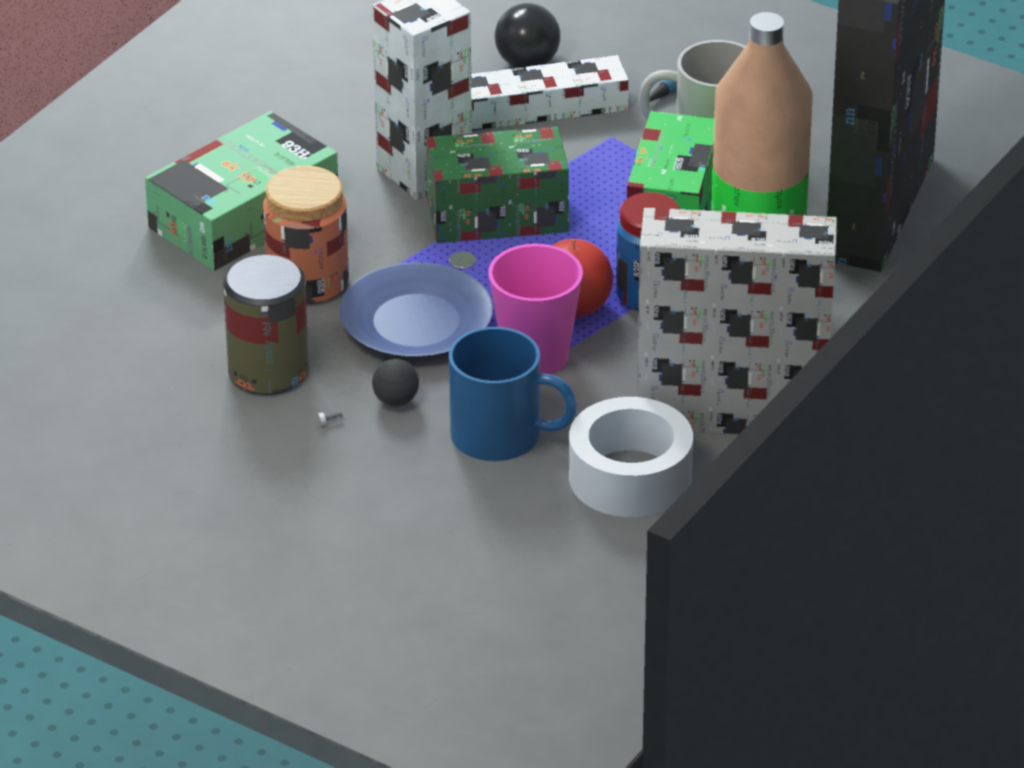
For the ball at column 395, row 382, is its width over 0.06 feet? yep
